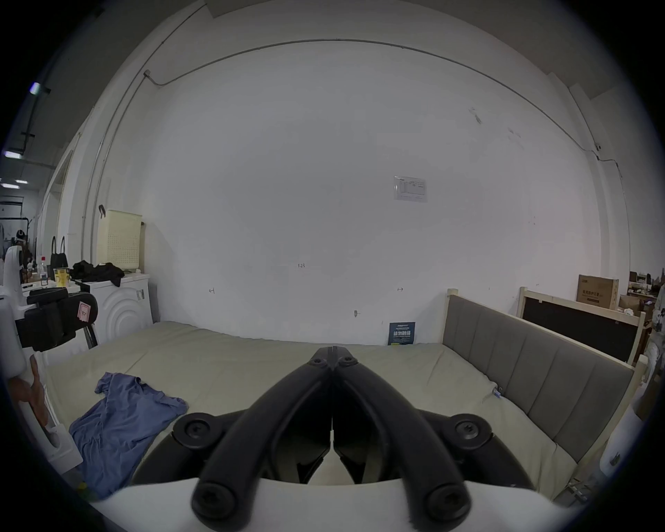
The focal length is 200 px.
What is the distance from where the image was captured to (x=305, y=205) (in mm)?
1139

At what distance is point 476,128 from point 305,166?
1.473 m

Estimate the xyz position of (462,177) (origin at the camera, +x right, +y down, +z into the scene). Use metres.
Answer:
(0.927, -0.634, 1.106)

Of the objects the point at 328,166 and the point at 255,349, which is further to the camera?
the point at 328,166

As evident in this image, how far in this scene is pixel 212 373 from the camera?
26.23 inches

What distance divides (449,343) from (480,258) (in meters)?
0.645

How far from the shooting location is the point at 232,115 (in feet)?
3.611

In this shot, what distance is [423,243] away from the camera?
113.9 cm

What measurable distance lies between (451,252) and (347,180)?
81.1cm

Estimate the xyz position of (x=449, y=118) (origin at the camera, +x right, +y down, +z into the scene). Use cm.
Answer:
(92.3, -116.7, 107.4)

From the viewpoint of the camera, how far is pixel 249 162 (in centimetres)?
112.7

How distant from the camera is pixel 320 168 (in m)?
1.124

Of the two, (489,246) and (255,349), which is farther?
(489,246)

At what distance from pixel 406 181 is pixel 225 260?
1278mm

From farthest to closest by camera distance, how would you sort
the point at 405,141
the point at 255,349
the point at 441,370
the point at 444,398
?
the point at 405,141 > the point at 255,349 > the point at 441,370 > the point at 444,398

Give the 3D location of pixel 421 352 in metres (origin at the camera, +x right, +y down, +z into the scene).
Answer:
(0.495, 0.479, 0.956)

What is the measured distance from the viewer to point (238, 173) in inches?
44.58

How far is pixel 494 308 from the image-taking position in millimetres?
1153

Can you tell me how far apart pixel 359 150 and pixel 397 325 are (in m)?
1.144

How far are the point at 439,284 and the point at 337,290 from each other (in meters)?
0.663

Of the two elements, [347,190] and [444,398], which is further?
[347,190]

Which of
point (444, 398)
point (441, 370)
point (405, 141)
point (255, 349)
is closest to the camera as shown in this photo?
point (444, 398)

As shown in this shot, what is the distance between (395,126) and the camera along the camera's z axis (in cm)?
109.4
